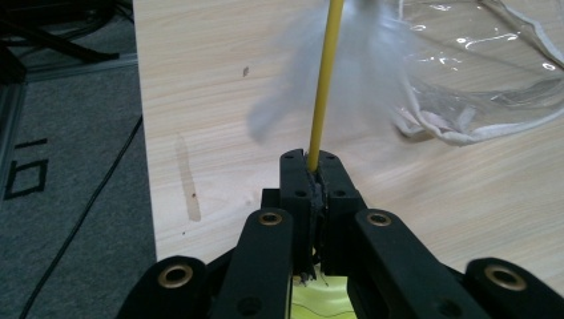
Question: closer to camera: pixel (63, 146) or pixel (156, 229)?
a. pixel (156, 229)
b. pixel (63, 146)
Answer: a

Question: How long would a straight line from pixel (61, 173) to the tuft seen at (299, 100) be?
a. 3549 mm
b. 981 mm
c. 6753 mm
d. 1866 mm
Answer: b

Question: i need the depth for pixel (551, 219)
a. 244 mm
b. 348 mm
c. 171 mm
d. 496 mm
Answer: a

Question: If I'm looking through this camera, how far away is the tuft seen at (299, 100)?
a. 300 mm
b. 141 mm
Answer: a

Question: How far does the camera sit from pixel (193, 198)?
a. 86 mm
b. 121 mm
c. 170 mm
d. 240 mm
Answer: d

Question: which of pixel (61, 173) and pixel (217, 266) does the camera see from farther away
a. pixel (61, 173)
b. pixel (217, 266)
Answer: a

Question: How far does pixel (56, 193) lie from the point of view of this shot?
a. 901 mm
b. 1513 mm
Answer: a

